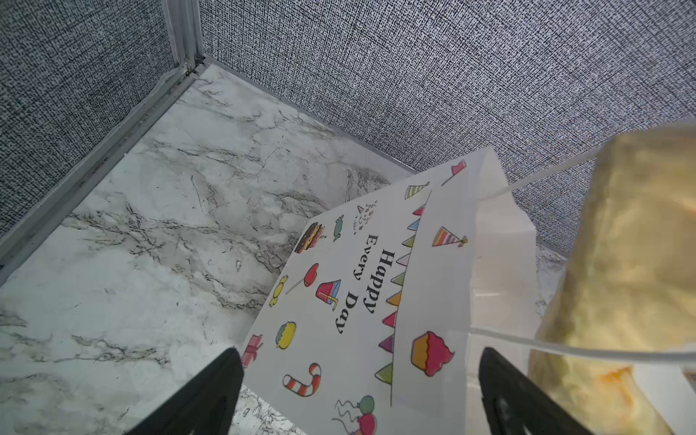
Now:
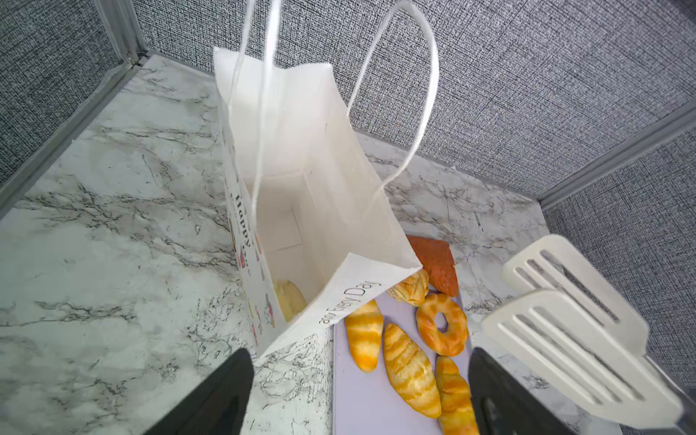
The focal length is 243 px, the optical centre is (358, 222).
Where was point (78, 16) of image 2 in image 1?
[146, 21]
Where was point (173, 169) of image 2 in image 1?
[220, 194]
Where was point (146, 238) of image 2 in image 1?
[187, 271]
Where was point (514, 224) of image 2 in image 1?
[547, 286]
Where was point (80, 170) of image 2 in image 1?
[129, 188]
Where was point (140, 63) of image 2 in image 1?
[197, 71]
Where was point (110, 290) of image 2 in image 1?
[147, 328]
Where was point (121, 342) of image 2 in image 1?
[153, 390]
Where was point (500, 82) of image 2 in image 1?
[563, 144]
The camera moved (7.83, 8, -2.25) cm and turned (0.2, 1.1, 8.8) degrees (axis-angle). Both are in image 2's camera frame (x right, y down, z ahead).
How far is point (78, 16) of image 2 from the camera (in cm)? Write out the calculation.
In image 1: (146, 21)
Lens distortion: small, but non-square pixels can throw off triangulation
Estimated depth ~ 41.9 cm
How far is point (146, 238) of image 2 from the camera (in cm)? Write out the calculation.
In image 1: (187, 271)
Lens distortion: small
With the camera's turn undone = (187, 271) rotated by (-0.2, -1.1, -8.8) degrees = (190, 299)
Parallax in y = 299 - 238 = 61 px
Pixels from centre = 299 - 222 = 77 px
Depth = (focal length * move down - pixels from centre * move ahead) / parallax = (243 * 8 - 77 * (-2.25)) / 61 = (1944 - (-173.25)) / 61 = 2117.25 / 61 = 34.7 cm
